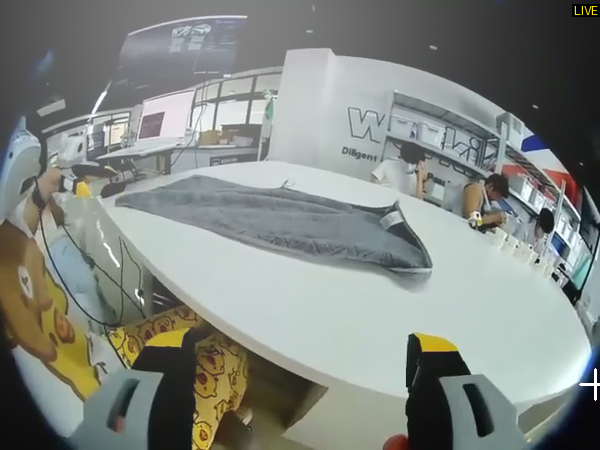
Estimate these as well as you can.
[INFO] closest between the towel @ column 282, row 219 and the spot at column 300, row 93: the towel @ column 282, row 219
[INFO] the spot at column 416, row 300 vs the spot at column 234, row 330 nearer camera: the spot at column 234, row 330
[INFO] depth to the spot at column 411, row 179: 165 centimeters
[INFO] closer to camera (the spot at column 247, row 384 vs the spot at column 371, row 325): the spot at column 371, row 325
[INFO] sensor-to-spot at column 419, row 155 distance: 155 centimeters
